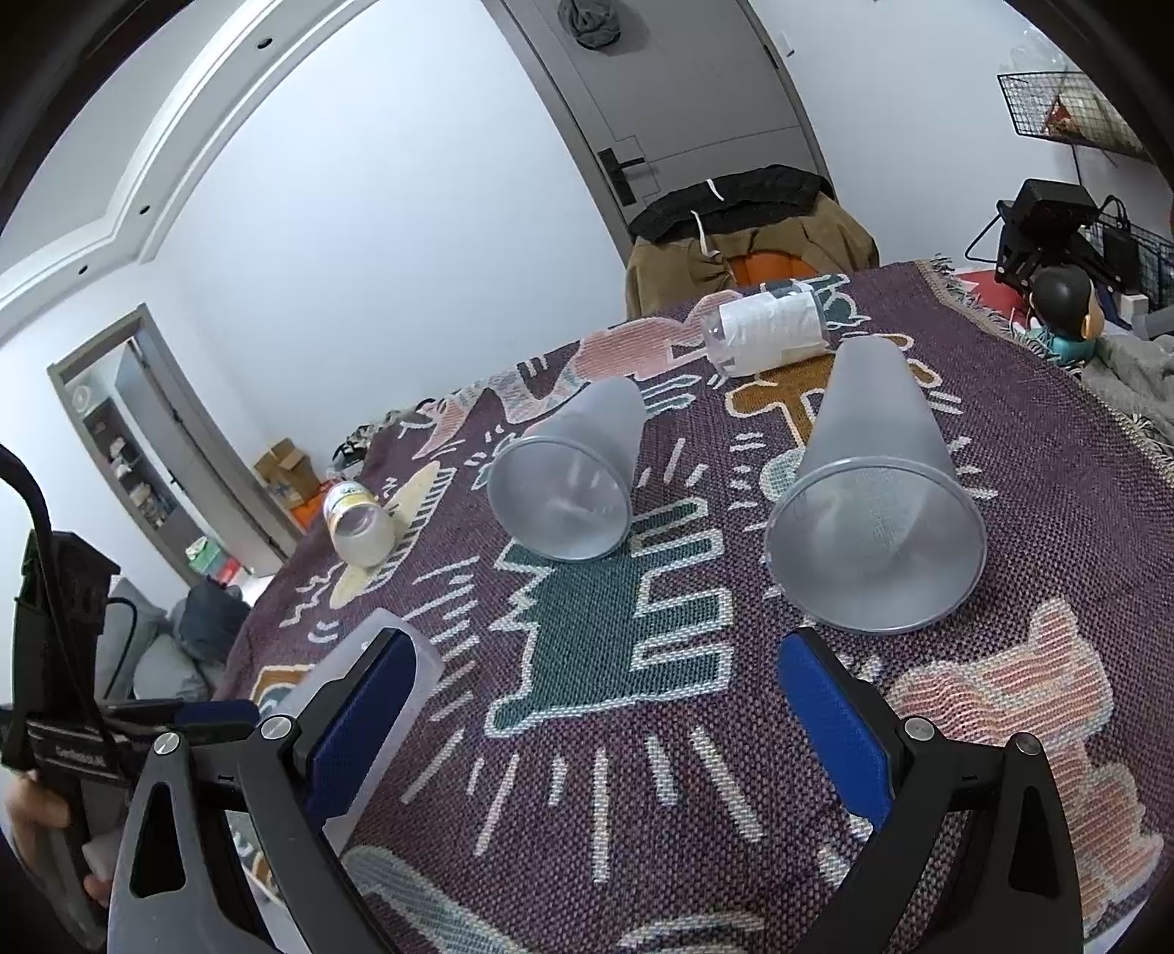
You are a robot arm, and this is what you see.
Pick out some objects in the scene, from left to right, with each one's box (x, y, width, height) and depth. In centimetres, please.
1. cardboard box: [255, 439, 65, 70], 221.1 cm
2. clear bottle with white label: [324, 481, 74, 88], 38.3 cm
3. translucent plastic cup: [487, 378, 159, 183], 26.1 cm
4. brown jacket: [626, 194, 253, 126], 74.1 cm
5. translucent plastic cup: [765, 336, 221, 298], 19.5 cm

